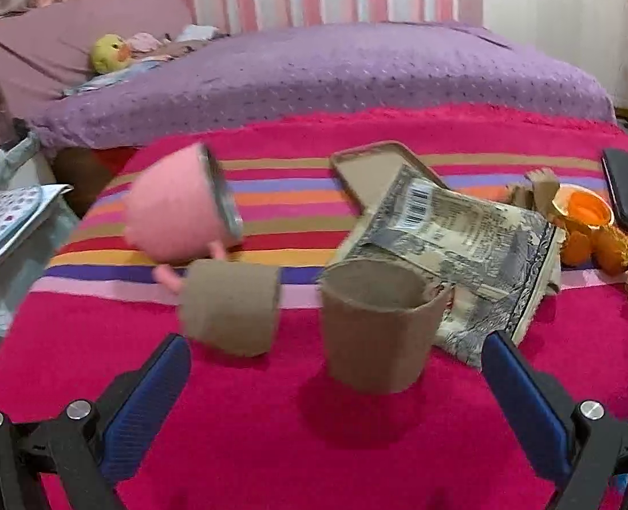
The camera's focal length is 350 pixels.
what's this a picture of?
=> a gripper's two open fingers in front of some cups, a printed wrapper and orange peel on a bright striped cloth.
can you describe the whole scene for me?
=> a bright pink-red cloth with colorful stripes is spread out with a tipped pink cup, two brown cup-like items, a printed wrapper, a tan tray and some orange peel on it. behind it is a bed with a purple dotted cover and a yellow plush toy. two dark gripper fingers with blue pads reach in from the bottom corners.
At what distance from the camera does the upright brown paper cup at pixel (x=378, y=325) appear, in mm? Answer in JSON.
=> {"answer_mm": 136}
the striped red blanket at pixel (x=277, y=457) or the pink cup at pixel (x=180, y=210) nearer to camera
Answer in JSON.
=> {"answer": "striped red blanket"}
Estimate, in the real 3D scene, the distance from the printed wrapper at pixel (x=461, y=245) to the striped red blanket at pixel (x=277, y=457). In mm, please. Answer in JSON.
=> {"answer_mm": 145}
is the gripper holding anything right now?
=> no, it looks empty
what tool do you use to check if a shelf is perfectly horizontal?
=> a spirit level
